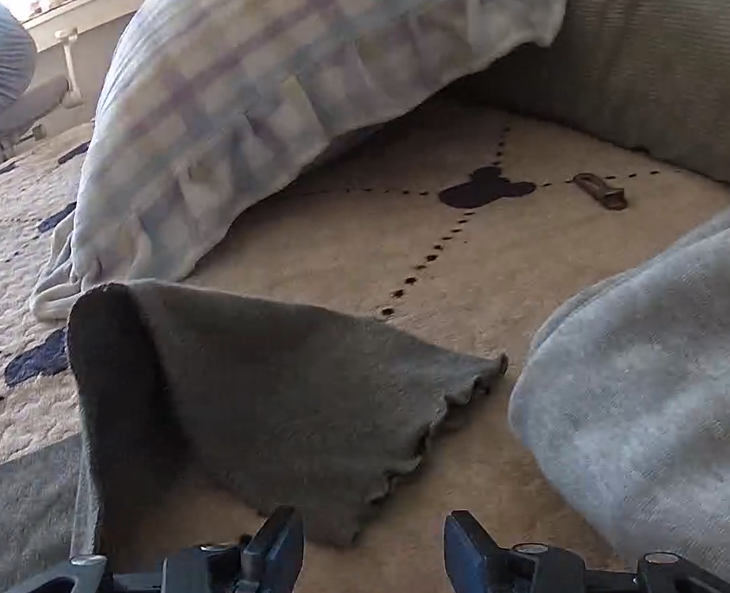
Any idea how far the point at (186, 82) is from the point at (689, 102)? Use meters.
It's about 0.336 m.
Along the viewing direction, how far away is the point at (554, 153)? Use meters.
Roughly 0.417 m from the viewpoint.
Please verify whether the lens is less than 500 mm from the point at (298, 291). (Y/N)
Y
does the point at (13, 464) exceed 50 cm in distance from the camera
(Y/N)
N
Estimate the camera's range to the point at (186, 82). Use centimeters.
The camera is 39.6 cm from the point at (186, 82).
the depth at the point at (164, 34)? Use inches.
It's 16.9 in away.
